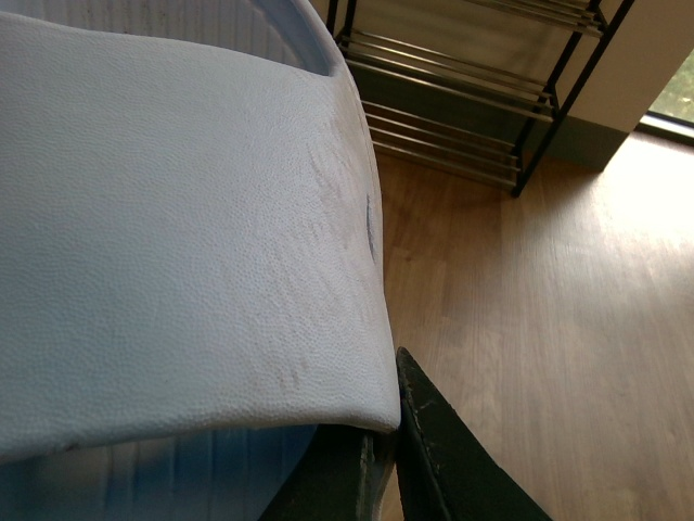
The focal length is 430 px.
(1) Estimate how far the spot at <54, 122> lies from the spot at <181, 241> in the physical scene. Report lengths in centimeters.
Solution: The spot at <54, 122> lies at a distance from the spot at <181, 241> of about 2.8 centimeters.
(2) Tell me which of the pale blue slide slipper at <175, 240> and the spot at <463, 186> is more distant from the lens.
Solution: Between the pale blue slide slipper at <175, 240> and the spot at <463, 186>, the one lying at greater depth is the spot at <463, 186>.
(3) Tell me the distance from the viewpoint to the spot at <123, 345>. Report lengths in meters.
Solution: From the viewpoint of this photo, the spot at <123, 345> is 0.055 meters away.
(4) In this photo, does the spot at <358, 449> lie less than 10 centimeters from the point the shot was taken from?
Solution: yes
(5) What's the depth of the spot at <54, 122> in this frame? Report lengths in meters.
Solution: The range from the camera to the spot at <54, 122> is 0.064 meters.
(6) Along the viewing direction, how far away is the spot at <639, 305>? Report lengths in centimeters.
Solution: The spot at <639, 305> lies at roughly 80.0 centimeters from the camera.
